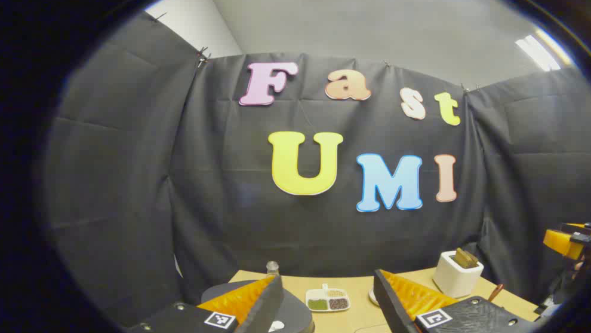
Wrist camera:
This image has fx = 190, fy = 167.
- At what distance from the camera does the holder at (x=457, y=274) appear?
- 40.7 centimeters
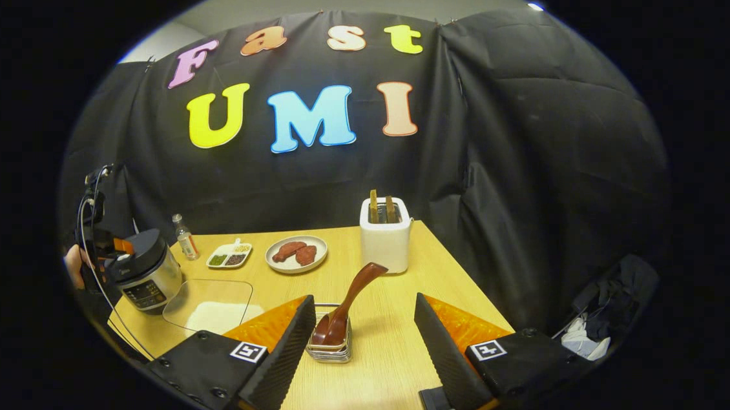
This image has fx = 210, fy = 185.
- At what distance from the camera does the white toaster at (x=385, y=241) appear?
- 48.5 centimeters
